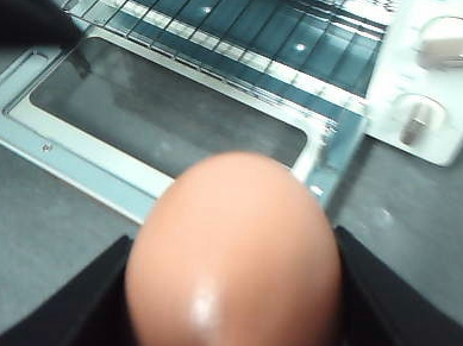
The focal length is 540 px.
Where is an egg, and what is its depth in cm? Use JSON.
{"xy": [232, 282], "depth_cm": 8.7}
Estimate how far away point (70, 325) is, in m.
0.081
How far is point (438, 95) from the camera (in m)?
0.360
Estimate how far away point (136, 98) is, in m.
0.494
